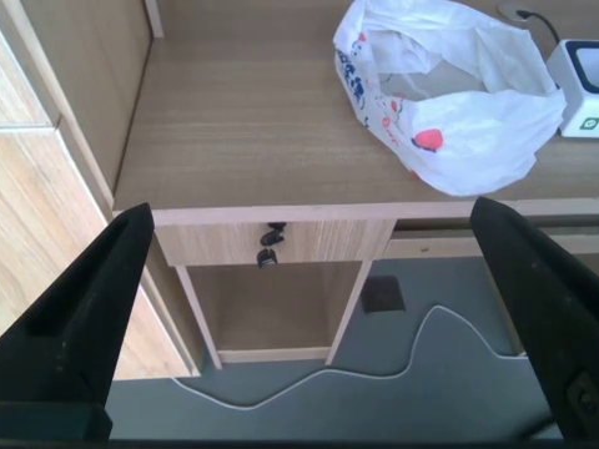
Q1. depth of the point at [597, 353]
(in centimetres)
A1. 8.2

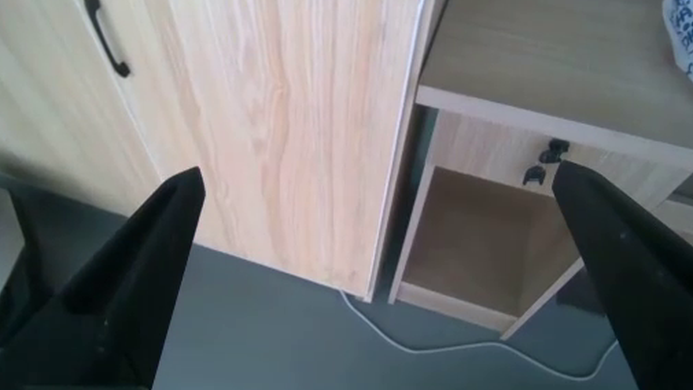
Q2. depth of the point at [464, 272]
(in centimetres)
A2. 101.1

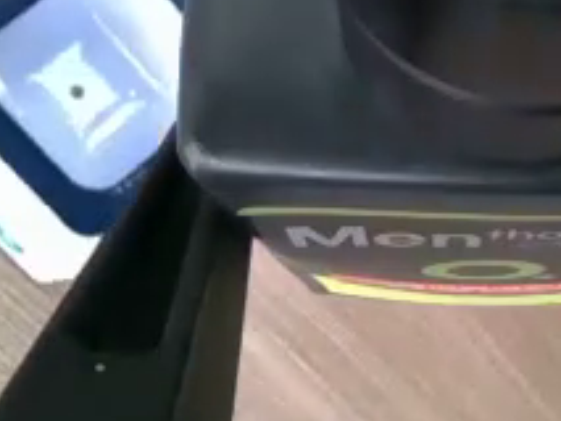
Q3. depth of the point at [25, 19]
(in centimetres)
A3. 30.7

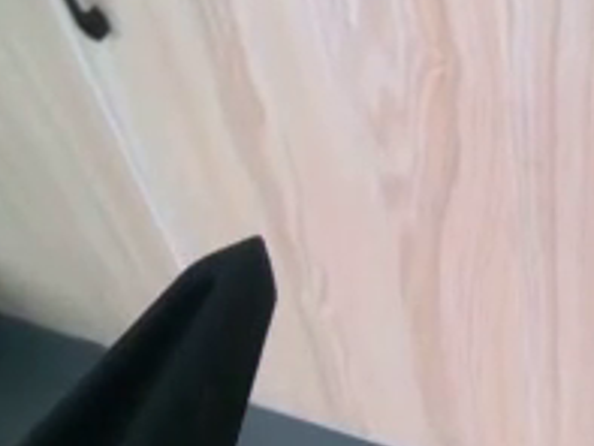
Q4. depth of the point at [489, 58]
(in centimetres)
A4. 56.6

